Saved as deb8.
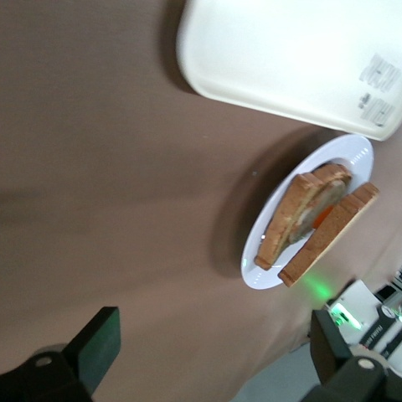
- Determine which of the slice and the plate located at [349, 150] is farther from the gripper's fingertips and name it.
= plate
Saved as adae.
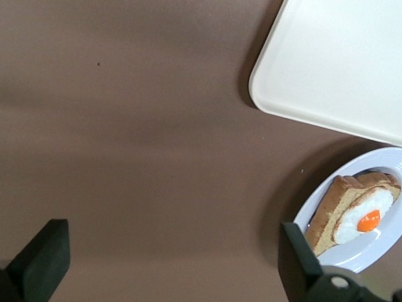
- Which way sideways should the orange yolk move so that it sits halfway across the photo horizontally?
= left
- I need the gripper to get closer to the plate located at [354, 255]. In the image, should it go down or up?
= down
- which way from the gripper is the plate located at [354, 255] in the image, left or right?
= right
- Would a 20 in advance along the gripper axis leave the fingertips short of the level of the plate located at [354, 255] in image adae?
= No
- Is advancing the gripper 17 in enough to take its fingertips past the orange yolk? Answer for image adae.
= Yes
